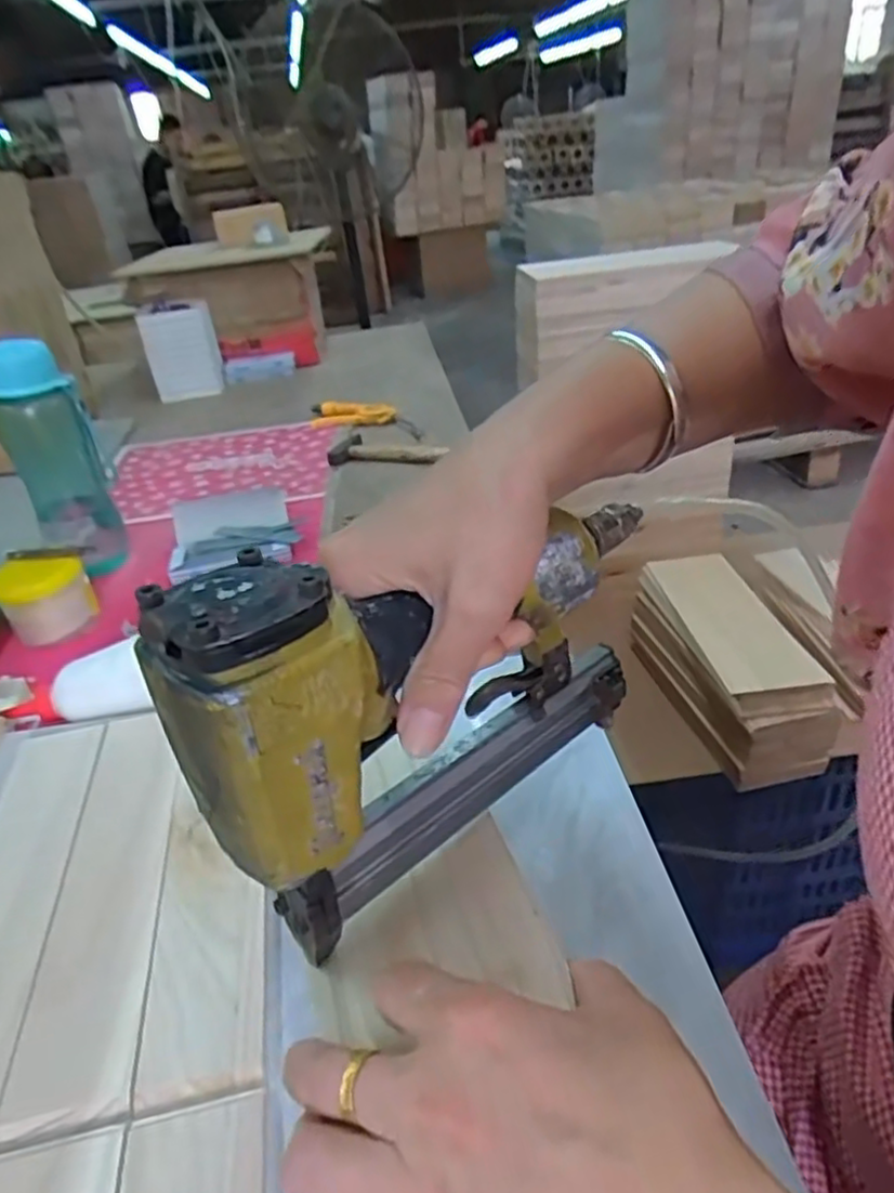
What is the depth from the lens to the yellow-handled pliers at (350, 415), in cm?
110.5
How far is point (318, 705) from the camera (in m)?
0.285
